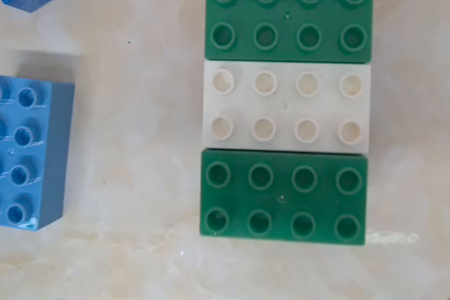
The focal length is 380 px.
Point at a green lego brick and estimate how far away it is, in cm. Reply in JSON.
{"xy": [274, 17], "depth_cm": 14.6}
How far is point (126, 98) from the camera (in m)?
0.189
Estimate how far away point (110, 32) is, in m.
0.189
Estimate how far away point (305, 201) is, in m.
0.145
